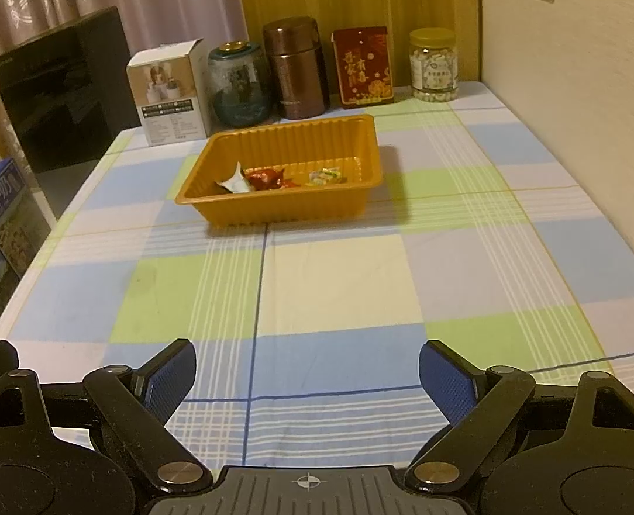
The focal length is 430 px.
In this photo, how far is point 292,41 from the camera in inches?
29.72

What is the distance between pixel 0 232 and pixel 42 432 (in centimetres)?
113.2

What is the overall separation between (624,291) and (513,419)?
462mm

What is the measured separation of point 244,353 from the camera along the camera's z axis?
435mm

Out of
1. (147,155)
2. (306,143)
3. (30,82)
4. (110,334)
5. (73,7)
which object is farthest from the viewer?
(73,7)

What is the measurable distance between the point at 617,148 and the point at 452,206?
0.247 m

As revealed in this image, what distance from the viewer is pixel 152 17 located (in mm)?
1483

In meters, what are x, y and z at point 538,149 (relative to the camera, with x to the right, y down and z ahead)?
(0.373, -0.177, 0.654)

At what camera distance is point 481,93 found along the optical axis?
84.9 centimetres

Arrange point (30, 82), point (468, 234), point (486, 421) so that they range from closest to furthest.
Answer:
1. point (486, 421)
2. point (468, 234)
3. point (30, 82)

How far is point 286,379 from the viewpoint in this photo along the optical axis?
0.406m

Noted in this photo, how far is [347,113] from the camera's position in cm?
84.2

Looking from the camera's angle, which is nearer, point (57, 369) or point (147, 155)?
point (57, 369)

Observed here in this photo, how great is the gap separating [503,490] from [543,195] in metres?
0.603

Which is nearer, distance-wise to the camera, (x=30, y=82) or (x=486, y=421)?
(x=486, y=421)

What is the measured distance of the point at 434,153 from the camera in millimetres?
682

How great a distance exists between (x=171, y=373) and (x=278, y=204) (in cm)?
46.7

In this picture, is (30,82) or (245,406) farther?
(30,82)

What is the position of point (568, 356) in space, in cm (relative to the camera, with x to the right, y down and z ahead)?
(24.5, 9.8, 36.9)

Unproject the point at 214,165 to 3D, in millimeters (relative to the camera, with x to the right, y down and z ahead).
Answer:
(-161, -144, 670)

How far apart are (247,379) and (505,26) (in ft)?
2.531

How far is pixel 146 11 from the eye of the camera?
57.51 inches

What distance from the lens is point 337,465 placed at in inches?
13.12
